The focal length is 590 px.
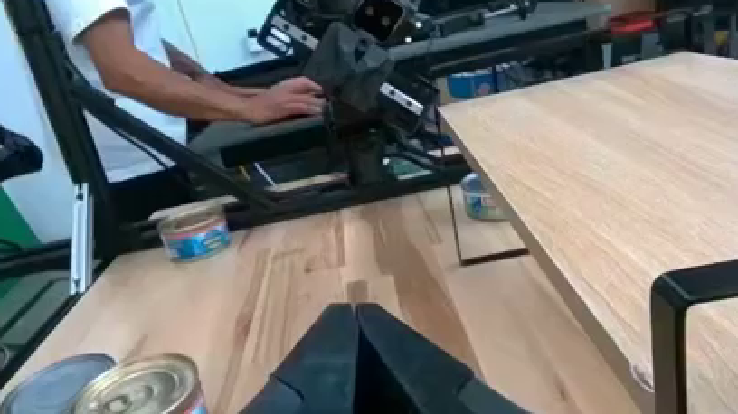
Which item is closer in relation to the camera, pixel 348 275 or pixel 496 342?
pixel 496 342

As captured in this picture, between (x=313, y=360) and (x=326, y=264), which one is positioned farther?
(x=326, y=264)

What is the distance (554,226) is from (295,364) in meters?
0.20

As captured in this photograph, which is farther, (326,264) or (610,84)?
(326,264)

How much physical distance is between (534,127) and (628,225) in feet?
0.58

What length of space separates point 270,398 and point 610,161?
11.25 inches

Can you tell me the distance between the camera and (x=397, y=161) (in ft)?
2.62

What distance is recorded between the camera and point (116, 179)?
2.543 feet

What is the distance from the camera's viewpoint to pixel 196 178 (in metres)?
0.82

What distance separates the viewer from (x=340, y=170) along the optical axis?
33.24 inches

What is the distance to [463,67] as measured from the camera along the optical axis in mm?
975

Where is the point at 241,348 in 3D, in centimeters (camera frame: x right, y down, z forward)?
(-10.7, 11.7, 47.4)

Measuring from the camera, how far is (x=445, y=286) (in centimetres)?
51.2

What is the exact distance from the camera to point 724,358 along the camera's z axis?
15.6 cm

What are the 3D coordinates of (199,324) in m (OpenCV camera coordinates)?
(-0.159, 0.110, 0.529)

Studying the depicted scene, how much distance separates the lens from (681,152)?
311 mm

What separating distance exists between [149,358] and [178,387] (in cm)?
5.1

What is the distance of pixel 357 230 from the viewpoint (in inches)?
26.76

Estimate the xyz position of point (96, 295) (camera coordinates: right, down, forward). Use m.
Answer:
(-0.314, 0.102, 0.639)

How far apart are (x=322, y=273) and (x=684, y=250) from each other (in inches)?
15.81

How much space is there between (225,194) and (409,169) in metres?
0.26

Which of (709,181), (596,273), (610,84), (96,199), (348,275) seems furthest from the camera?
(96,199)

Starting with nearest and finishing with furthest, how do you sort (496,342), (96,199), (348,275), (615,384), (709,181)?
(709,181), (615,384), (496,342), (348,275), (96,199)
